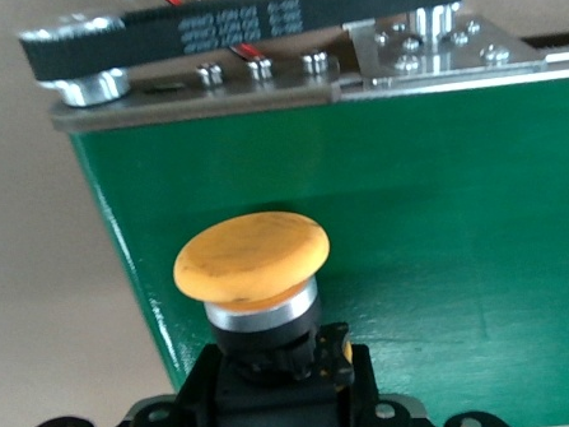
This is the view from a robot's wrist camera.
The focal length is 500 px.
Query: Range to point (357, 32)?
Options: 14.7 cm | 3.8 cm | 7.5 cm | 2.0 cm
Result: 14.7 cm
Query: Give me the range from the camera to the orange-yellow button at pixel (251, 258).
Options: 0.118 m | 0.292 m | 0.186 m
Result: 0.118 m
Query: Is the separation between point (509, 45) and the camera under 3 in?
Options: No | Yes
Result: No
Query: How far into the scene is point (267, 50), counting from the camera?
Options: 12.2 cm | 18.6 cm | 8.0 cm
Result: 18.6 cm
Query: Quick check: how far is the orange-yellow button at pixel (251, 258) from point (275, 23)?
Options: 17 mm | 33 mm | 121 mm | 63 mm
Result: 63 mm
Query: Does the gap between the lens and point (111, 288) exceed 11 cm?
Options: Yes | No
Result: Yes
